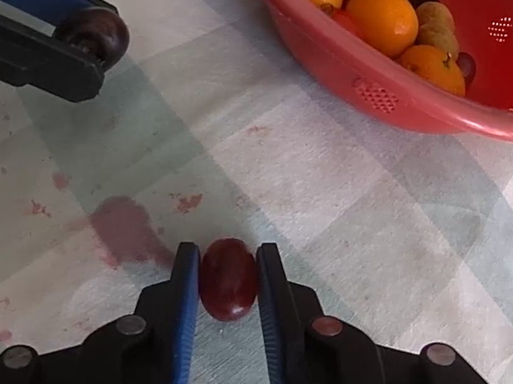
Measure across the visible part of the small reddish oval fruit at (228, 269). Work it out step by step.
Real size ~ 2.7 cm
Endpoints: (228, 238), (228, 321)
Size in pixels = 321 - 238 = 83 px
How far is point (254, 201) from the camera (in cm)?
14.2
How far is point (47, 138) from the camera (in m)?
0.144
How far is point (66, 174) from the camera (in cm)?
13.8
